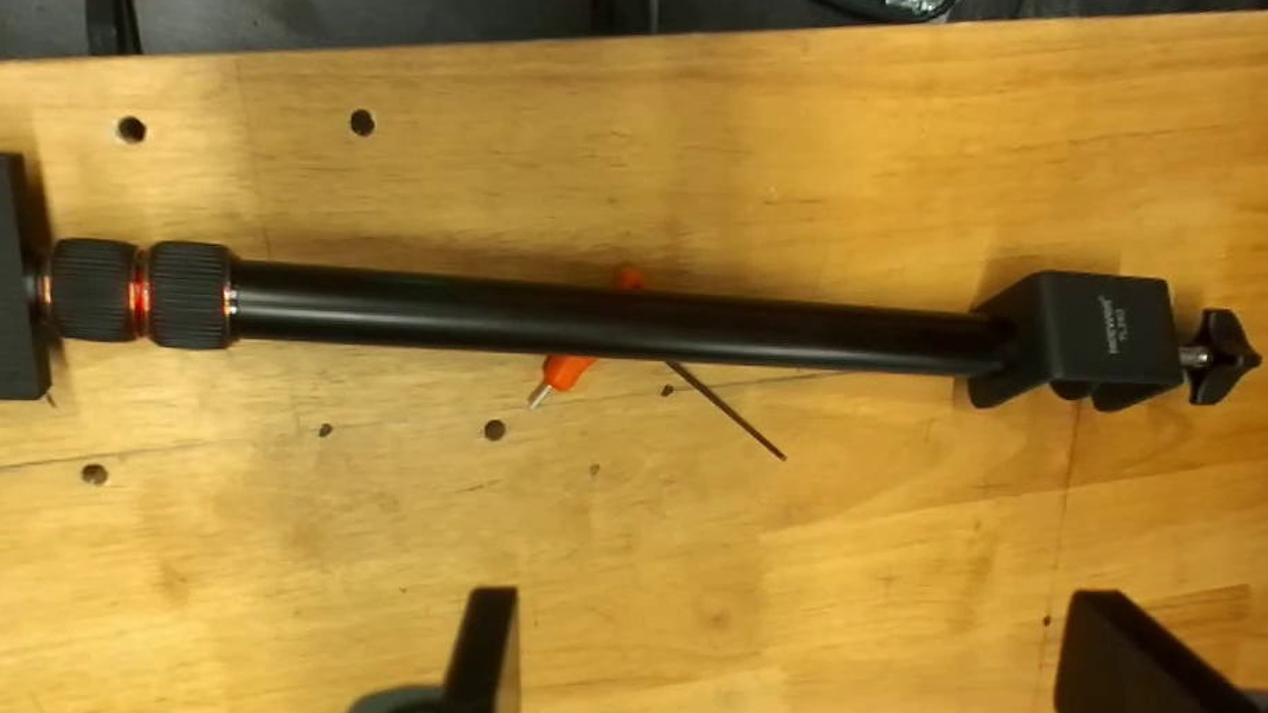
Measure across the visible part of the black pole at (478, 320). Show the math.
True size ≈ 51.2 cm
Endpoints: (45, 306), (1250, 347)
Apparent size = √((1250 - 45)² + (347 - 306)²) = 1206 px
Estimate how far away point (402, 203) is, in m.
0.39
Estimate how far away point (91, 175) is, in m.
0.36
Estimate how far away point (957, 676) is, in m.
0.55
